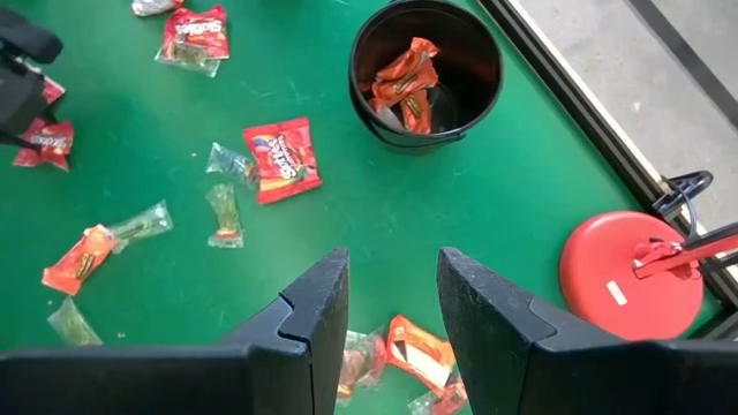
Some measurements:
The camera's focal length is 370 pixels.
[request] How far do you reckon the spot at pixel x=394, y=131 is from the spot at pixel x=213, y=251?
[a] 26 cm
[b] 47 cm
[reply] [a] 26 cm
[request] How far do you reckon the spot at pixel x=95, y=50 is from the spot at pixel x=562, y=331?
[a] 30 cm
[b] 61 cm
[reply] [b] 61 cm
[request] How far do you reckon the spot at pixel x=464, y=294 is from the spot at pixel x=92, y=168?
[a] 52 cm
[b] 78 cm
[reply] [a] 52 cm
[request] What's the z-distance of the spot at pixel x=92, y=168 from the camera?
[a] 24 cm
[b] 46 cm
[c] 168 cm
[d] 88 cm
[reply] [b] 46 cm
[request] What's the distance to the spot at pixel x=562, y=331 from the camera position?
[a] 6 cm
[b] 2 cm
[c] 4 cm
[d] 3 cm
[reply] [a] 6 cm
